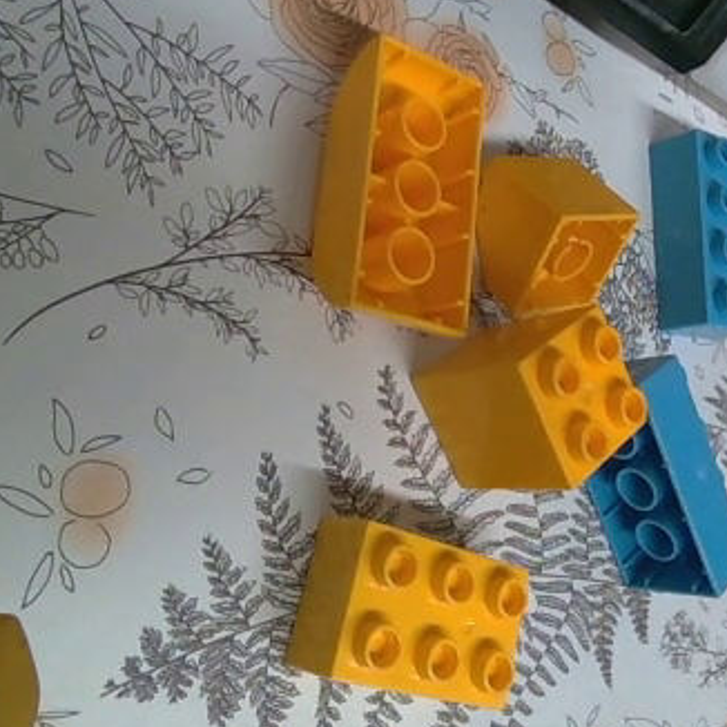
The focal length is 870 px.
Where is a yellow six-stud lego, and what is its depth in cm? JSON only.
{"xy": [406, 612], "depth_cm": 18.1}
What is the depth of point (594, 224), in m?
0.23
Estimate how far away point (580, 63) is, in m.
0.27
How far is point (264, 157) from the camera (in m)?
0.20
